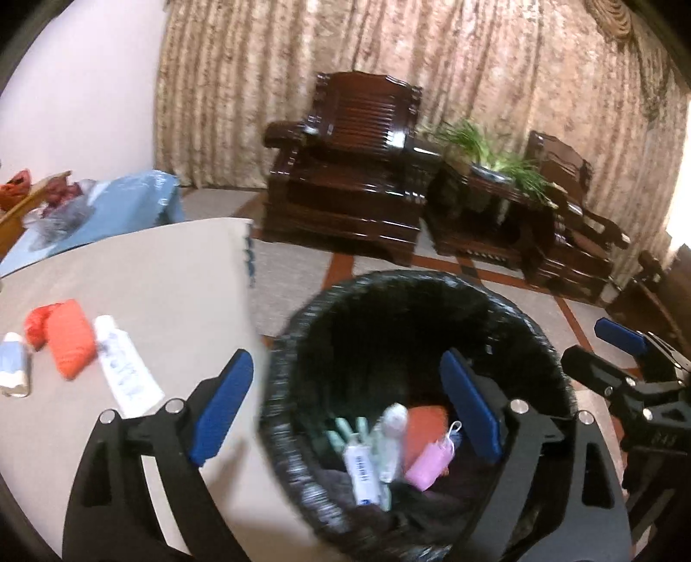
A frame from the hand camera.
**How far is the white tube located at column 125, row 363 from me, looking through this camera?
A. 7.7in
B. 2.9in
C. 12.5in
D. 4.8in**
A.

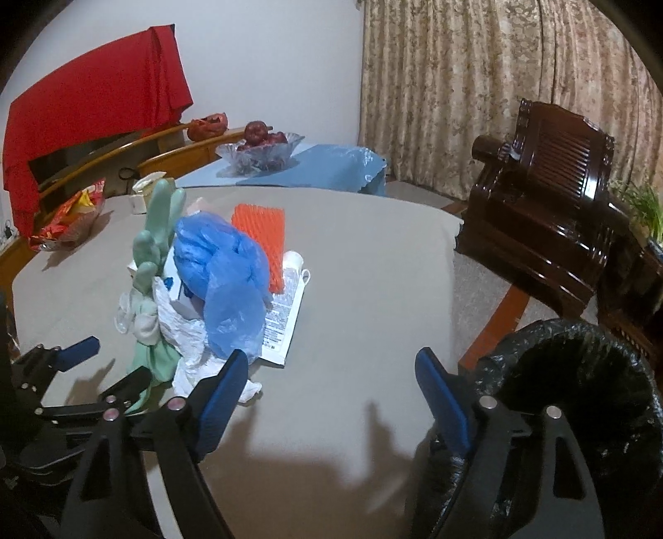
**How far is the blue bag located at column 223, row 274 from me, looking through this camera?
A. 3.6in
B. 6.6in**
B.

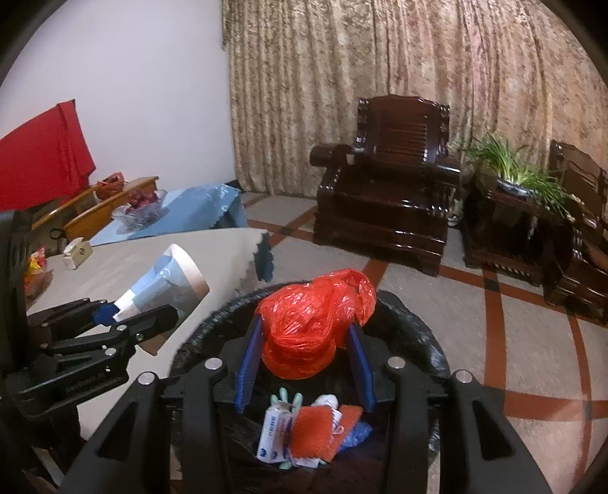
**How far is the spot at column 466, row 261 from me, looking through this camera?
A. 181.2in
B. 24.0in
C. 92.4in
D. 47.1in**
D.

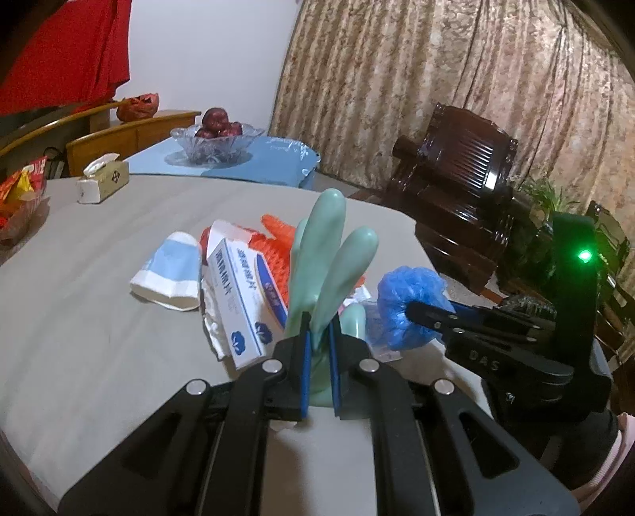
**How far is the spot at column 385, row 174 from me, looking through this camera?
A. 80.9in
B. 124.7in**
A.

